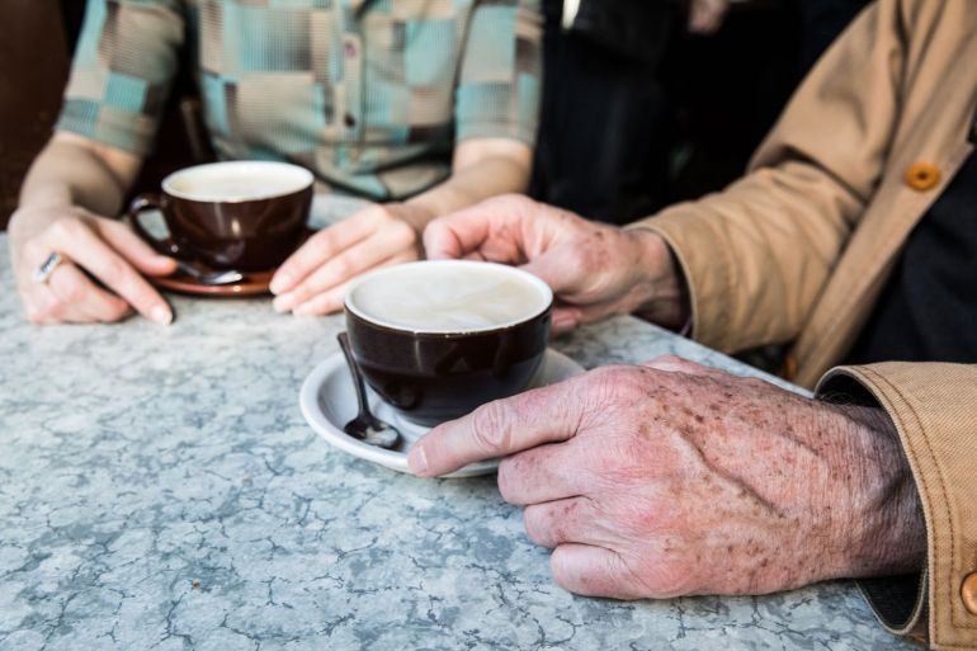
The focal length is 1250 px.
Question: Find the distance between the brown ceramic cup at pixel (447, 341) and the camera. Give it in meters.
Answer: Around 0.623 m.

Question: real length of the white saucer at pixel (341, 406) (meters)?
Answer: Around 0.156 m, longest side.

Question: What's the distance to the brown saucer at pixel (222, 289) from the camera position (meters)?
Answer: 0.851 m from the camera.

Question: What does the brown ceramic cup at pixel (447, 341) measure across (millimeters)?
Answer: Around 103 mm across.

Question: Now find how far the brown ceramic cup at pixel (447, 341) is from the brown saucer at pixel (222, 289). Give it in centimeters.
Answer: Roughly 28.1 cm.

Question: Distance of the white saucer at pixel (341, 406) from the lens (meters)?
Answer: About 0.696 m from the camera.

